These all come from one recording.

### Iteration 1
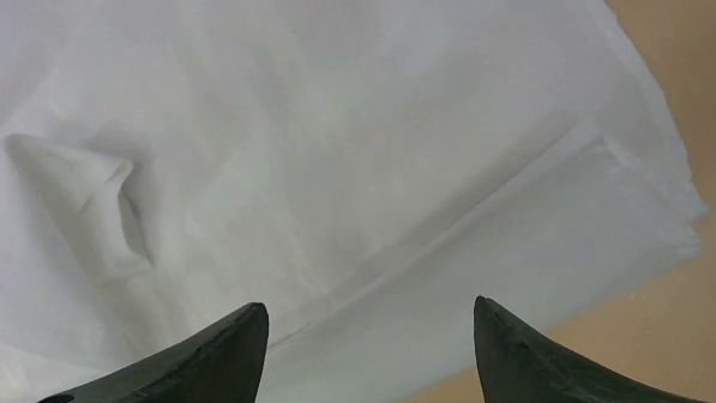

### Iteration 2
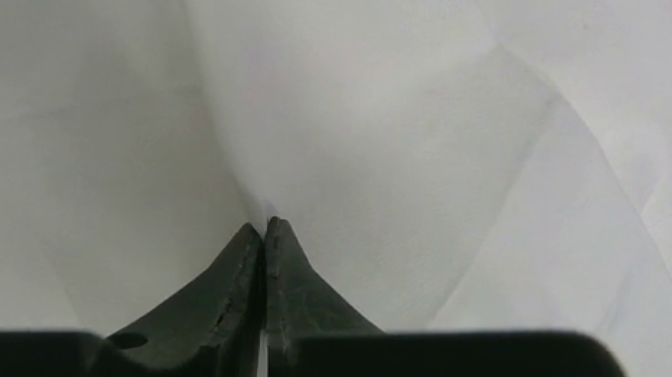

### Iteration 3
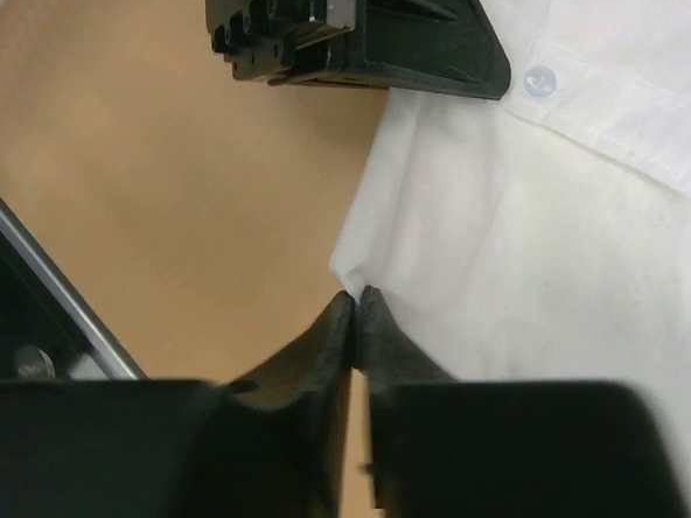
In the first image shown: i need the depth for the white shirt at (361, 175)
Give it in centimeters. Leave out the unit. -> 24.4
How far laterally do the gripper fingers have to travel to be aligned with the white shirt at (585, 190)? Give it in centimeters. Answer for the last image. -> right 8.6
